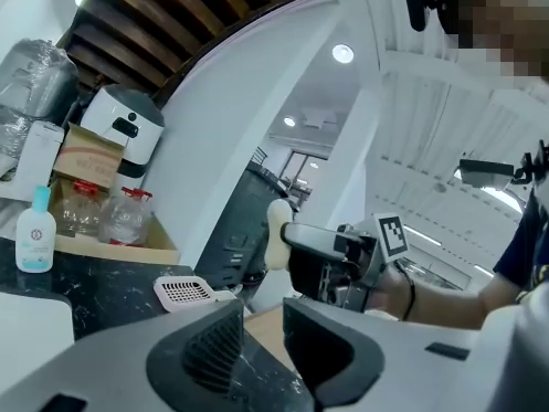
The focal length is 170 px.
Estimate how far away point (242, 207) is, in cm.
101.5
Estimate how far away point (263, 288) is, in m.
1.34
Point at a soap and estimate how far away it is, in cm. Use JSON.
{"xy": [275, 235], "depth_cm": 19.0}
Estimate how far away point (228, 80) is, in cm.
89.3
